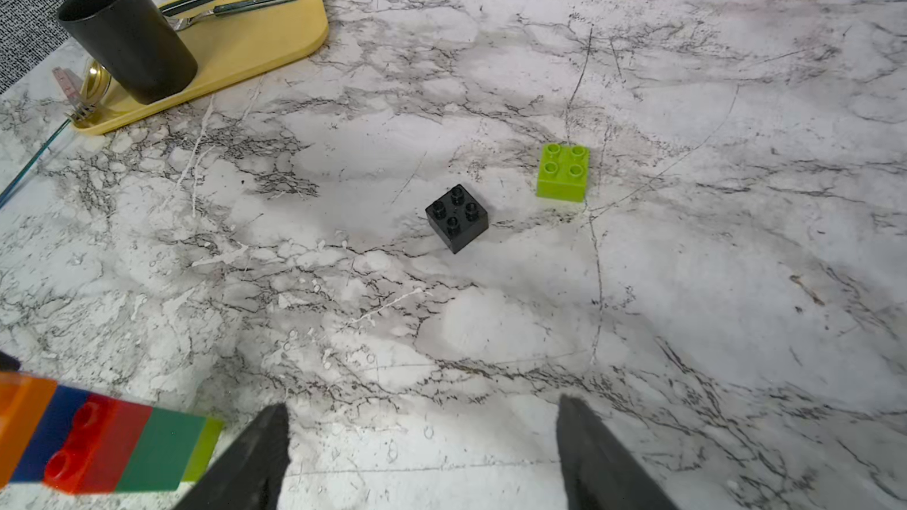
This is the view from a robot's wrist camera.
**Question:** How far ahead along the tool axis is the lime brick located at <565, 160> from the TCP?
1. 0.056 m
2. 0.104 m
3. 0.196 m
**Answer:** 3.

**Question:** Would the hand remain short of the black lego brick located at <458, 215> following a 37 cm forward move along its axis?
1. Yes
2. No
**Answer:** 2.

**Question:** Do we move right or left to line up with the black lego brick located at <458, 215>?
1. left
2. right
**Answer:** 2.

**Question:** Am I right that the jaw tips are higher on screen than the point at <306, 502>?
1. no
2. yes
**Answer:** 2.

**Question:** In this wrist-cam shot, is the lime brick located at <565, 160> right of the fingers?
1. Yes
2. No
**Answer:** 1.

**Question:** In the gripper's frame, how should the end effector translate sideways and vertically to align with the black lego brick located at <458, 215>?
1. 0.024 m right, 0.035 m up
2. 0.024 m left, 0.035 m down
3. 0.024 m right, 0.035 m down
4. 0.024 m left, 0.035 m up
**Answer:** 3.

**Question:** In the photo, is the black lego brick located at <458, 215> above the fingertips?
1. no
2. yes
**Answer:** 2.

